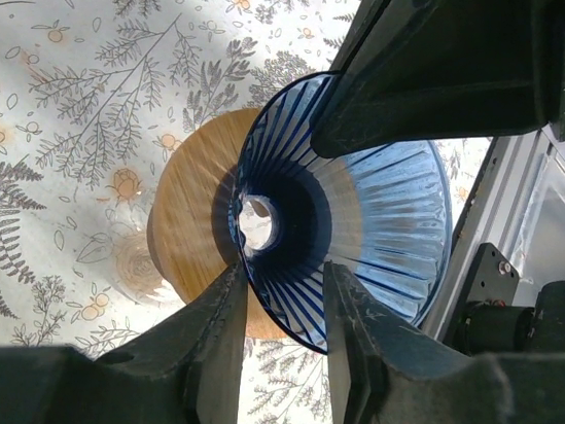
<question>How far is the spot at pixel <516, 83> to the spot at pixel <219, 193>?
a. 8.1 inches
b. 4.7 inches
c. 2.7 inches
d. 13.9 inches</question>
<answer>b. 4.7 inches</answer>
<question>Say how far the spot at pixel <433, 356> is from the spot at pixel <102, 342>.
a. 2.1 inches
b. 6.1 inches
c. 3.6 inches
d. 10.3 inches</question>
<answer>d. 10.3 inches</answer>
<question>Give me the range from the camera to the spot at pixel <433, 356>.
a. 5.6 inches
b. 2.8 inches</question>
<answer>b. 2.8 inches</answer>
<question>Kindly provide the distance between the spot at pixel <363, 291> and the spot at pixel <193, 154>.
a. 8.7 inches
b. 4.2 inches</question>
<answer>b. 4.2 inches</answer>
